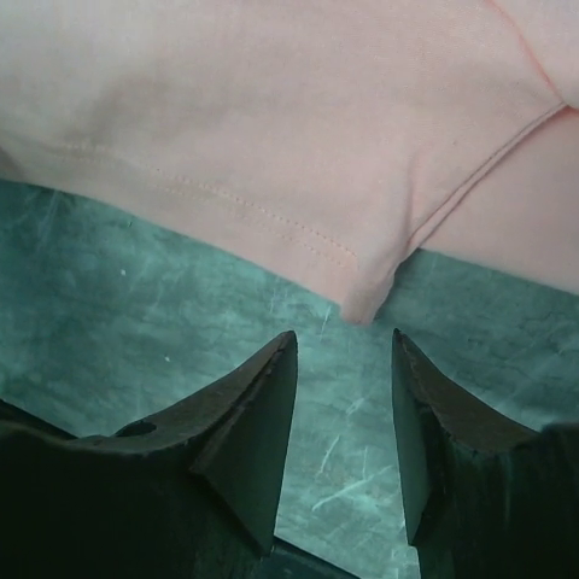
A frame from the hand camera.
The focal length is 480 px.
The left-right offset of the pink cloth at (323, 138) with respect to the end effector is 0.006 m to the left.
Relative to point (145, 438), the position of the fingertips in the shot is higher.
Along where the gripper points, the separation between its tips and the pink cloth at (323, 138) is 0.050 m.
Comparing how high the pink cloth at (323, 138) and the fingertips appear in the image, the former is higher.
